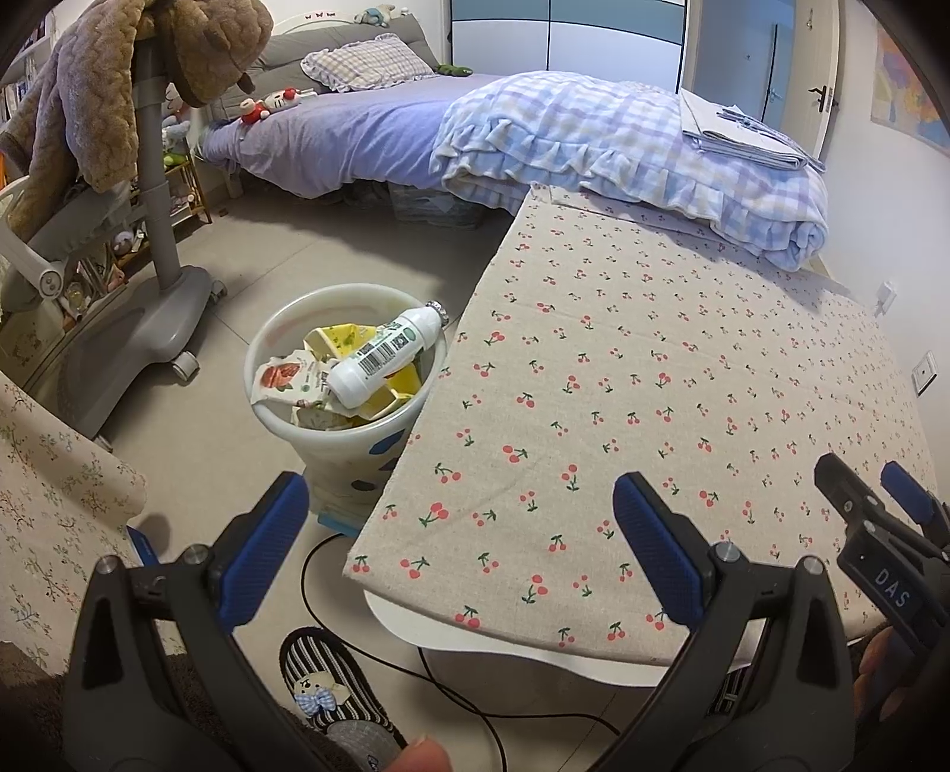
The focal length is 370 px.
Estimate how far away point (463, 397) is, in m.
0.267
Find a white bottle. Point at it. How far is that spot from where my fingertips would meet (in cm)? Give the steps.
Where the fingertips would meet: pixel (459, 469), depth ≈ 13.1 cm
White bottle: pixel (414, 331), depth ≈ 29.3 cm
Ahead = object depth − fingertip depth = 29.3 − 13.1 = 16.2 cm
Right of the fingertips ≈ -3.7 cm
Down from the fingertips ≈ -6.9 cm
Distance = √(ahead² + right² + down²) = √(16.2² + (-3.7)² + (-6.9)²) = 18.0 cm
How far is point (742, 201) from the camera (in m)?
0.363
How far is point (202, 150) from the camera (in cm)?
106.9
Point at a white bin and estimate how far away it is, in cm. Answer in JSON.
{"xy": [351, 465], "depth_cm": 29.8}
